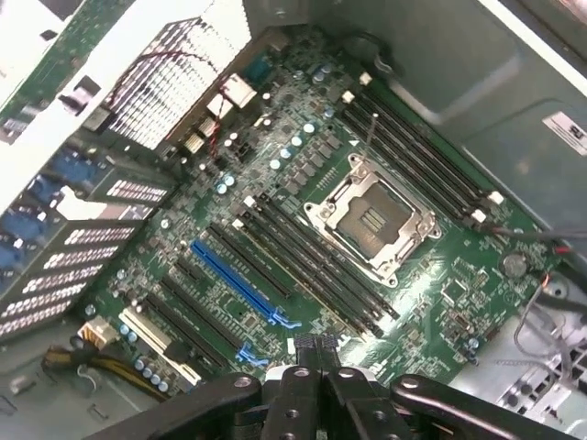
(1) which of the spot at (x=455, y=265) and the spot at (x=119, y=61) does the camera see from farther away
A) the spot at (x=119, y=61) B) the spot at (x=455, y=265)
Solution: B)
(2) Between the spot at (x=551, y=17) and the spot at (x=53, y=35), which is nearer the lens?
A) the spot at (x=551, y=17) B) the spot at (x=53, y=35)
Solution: A)
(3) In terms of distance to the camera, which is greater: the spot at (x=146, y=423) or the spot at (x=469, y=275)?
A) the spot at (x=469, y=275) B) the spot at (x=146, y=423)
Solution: A)
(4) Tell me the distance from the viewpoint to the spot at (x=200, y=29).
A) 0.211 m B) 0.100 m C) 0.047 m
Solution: A)
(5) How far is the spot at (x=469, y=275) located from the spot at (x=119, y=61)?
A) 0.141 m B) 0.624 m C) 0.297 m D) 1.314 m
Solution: C)
